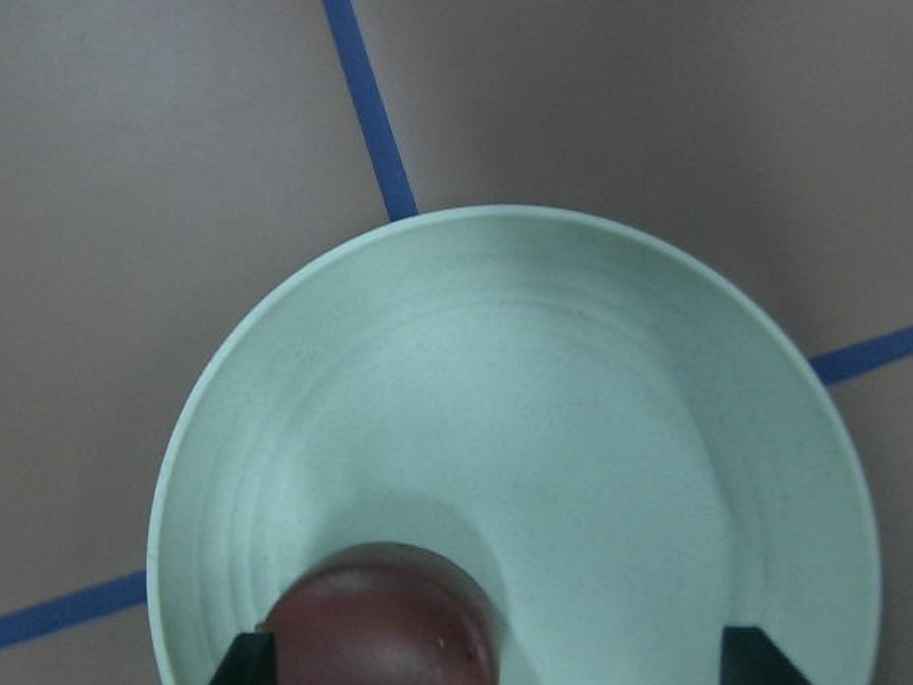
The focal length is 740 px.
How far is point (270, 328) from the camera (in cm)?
21.7
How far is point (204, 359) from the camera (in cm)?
24.3
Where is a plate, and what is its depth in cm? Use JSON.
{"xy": [529, 394], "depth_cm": 23.3}
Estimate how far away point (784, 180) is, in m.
0.247
